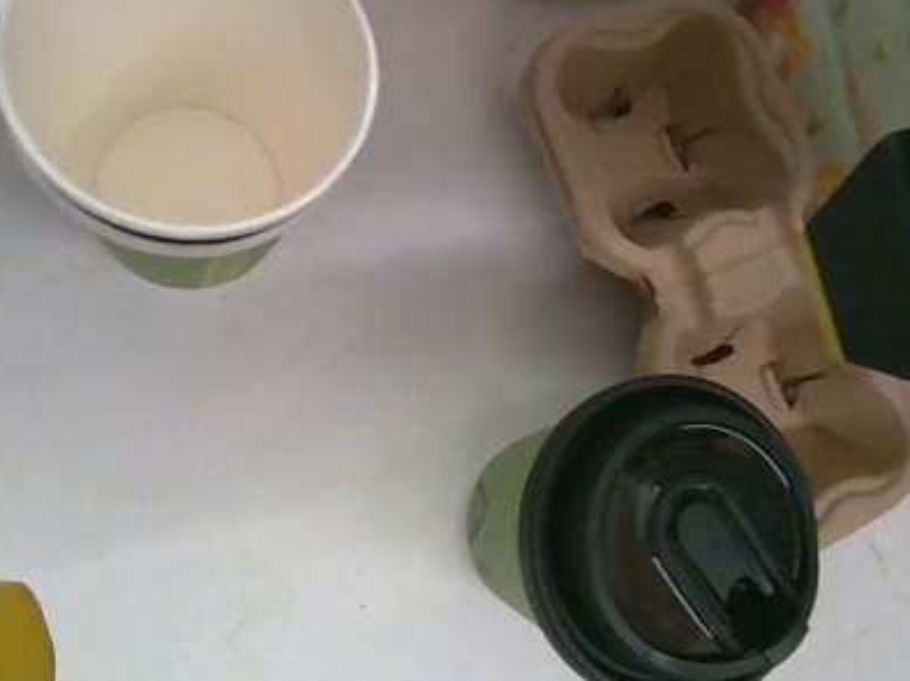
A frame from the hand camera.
If the photo were rotated 90 degrees counterclockwise, would the tan cardboard cup carrier appear below or above the lidless green cup? Above
If the lidless green cup were pushed to the right in the image, would it end up nearer the photo's centre? Yes
If every pixel's x were replaced by width minus x, which side would the takeout coffee land on, left or right? Left
Starting from the middle of the photo, should the arm slide left or right to avoid the takeout coffee? Left
Plotting raw top-origin pixel (x, y) centers on a standard y-up chart, which point sits nearer the chart's top, the lidless green cup or the takeout coffee? The takeout coffee
